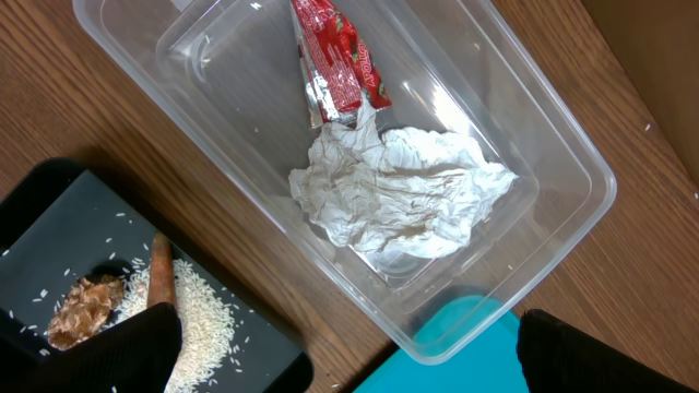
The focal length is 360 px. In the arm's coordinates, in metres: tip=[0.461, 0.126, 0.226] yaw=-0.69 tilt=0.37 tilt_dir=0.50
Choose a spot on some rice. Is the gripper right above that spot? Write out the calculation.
Rice: at (204, 314)
Where the gripper would land: (315, 214)
Error right in the picture ≈ -0.097 m
Error up in the picture ≈ -0.097 m
Picture right, in the arm's axes = (cos(yaw), sin(yaw)) = (cos(-0.69), sin(-0.69)) = (0.771, -0.637)
Picture up, in the arm's axes = (-sin(yaw), cos(yaw)) = (0.637, 0.771)
Move = error right × picture right + error up × picture up = -0.097 × (0.771, -0.637) + (-0.097) × (0.637, 0.771) = (-0.137, -0.013) m
New position = tip + move = (0.461, 0.126) + (-0.137, -0.013) = (0.324, 0.113) m
Distance to move = √((-0.137)² + (-0.013)²) = 0.138 m
Lined up (within 0.02 m)? 0.138 ≥ 0.02, so no
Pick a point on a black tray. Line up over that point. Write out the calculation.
Black tray: at (61, 207)
Where the gripper would land: (315, 214)
Error right in the picture ≈ -0.207 m
Error up in the picture ≈ 0.000 m
Picture right, in the arm's axes = (cos(yaw), sin(yaw)) = (cos(-0.69), sin(-0.69)) = (0.771, -0.637)
Picture up, in the arm's axes = (-sin(yaw), cos(yaw)) = (0.637, 0.771)
Move = error right × picture right + error up × picture up = -0.207 × (0.771, -0.637) + 0.000 × (0.637, 0.771) = (-0.160, 0.132) m
New position = tip + move = (0.461, 0.126) + (-0.160, 0.132) = (0.301, 0.258) m
Distance to move = √((-0.160)² + 0.132²) = 0.207 m
Lined up to begin with (within 0.02 m)? 0.207 ≥ 0.02, so no
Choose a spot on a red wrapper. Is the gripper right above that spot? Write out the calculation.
Red wrapper: at (341, 72)
Where the gripper would land: (315, 214)
Error right in the picture ≈ 0.019 m
Error up in the picture ≈ 0.109 m
Picture right, in the arm's axes = (cos(yaw), sin(yaw)) = (cos(-0.69), sin(-0.69)) = (0.771, -0.637)
Picture up, in the arm's axes = (-sin(yaw), cos(yaw)) = (0.637, 0.771)
Move = error right × picture right + error up × picture up = 0.019 × (0.771, -0.637) + 0.109 × (0.637, 0.771) = (0.084, 0.072) m
New position = tip + move = (0.461, 0.126) + (0.084, 0.072) = (0.545, 0.198) m
Distance to move = √(0.084² + 0.072²) = 0.111 m
Lined up (within 0.02 m)? 0.111 ≥ 0.02, so no
